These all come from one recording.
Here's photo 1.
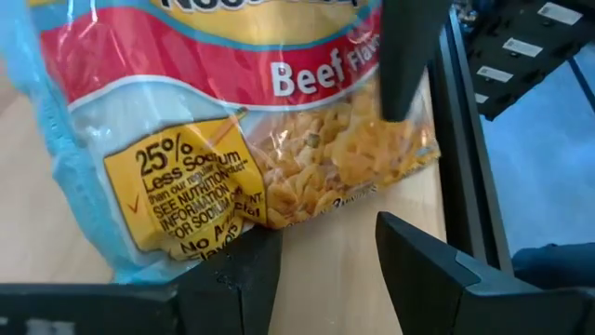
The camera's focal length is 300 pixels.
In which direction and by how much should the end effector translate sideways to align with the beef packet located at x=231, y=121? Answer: Left 1.1 inches.
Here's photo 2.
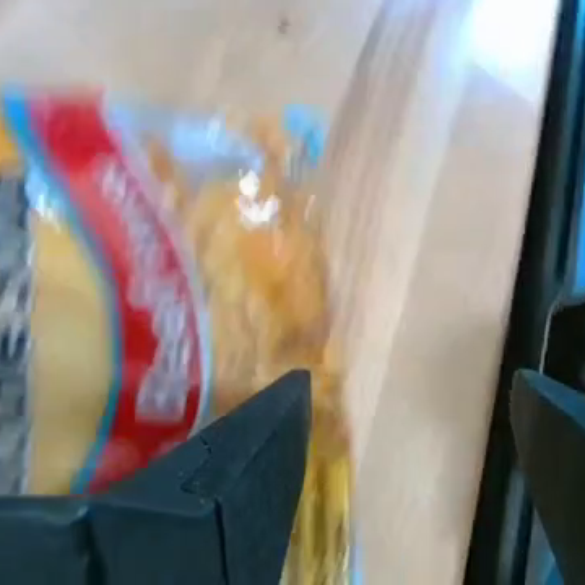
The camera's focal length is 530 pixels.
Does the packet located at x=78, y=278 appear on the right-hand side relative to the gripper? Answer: No.
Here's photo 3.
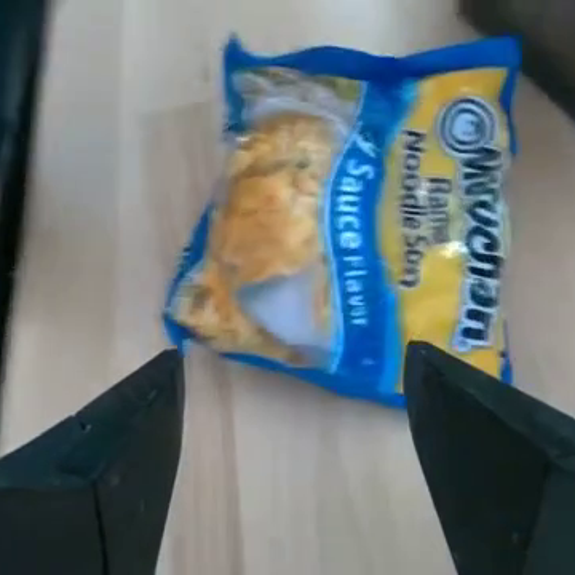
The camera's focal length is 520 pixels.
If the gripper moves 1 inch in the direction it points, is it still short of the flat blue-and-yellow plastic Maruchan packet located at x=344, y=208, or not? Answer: Yes.
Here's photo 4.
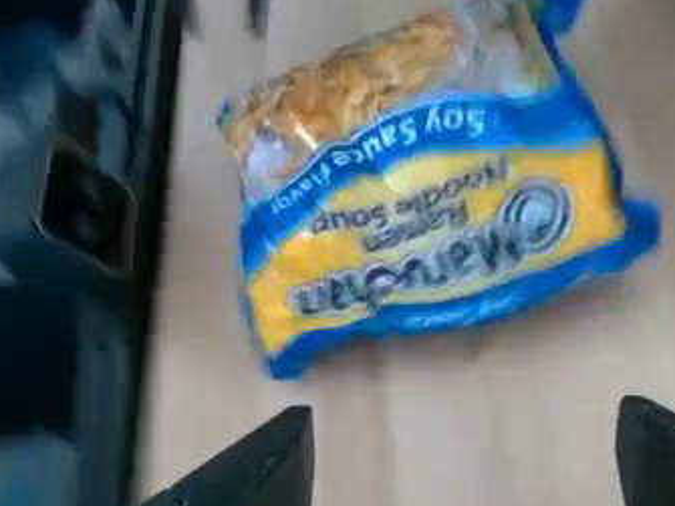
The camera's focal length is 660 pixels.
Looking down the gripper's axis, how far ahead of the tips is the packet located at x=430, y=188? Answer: 3.7 inches.
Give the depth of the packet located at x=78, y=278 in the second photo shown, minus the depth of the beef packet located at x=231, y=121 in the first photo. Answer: 1.1 inches.
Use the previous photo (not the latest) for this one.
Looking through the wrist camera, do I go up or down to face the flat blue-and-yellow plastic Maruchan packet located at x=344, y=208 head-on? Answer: Up.
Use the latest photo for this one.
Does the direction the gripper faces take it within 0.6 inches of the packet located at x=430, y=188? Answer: No.
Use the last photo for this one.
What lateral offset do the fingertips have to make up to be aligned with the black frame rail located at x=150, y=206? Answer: Left 4.6 inches.
